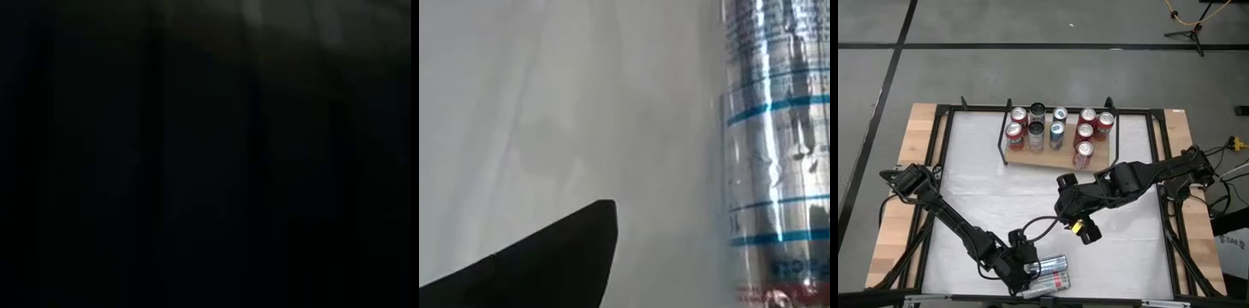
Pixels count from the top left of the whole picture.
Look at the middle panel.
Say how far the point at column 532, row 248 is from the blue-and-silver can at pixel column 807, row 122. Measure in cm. Around 7.5 cm
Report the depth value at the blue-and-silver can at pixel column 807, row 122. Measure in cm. Around 11.3 cm
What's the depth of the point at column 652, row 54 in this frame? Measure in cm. Around 17.6 cm
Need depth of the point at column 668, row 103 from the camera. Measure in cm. Around 17.0 cm
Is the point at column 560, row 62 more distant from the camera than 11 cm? Yes
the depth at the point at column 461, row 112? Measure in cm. Around 17.6 cm
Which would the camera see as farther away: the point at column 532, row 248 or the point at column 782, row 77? The point at column 782, row 77
